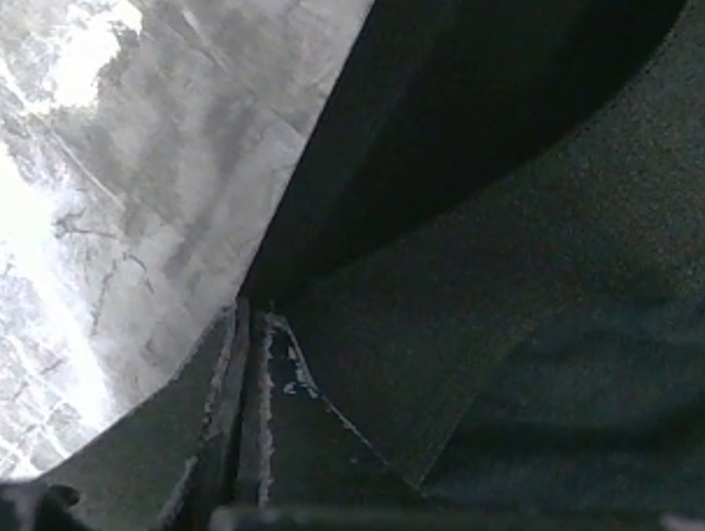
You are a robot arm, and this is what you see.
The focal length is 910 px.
In this image, is the point at (68, 478) over 0.06 m away from the camera?
Yes.
In this image, is the point at (182, 166) over 0.08 m away from the camera?
Yes.
In this image, is the point at (357, 33) over 0.23 m away from the camera?
No.
In this image, is the point at (419, 236) over 0.3 m away from the camera?
No.
In this image, is the point at (692, 397) over 0.4 m away from the camera?
No.
In this image, is the point at (261, 296) over 0.4 m away from the camera?
No.
Q: distance between the point at (566, 369) and the point at (357, 33) (m)? Reply in plain English.
Straight-line distance, the point at (566, 369) to the point at (357, 33): 0.068 m.
In this picture, how far from the camera is the point at (566, 369) (m)? Answer in a sentence.
From the lens, the point at (566, 369) is about 0.161 m away.
